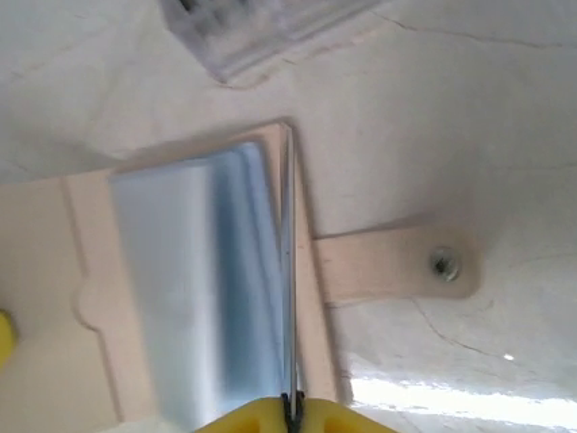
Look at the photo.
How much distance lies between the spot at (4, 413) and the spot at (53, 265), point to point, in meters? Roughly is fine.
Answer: 0.06
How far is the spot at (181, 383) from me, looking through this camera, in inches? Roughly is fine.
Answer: 7
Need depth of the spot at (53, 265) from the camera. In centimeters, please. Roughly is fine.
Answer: 20
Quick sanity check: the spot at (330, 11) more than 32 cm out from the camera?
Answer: nope
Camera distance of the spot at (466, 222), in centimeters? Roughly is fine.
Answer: 16
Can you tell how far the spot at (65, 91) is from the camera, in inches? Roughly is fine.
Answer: 9
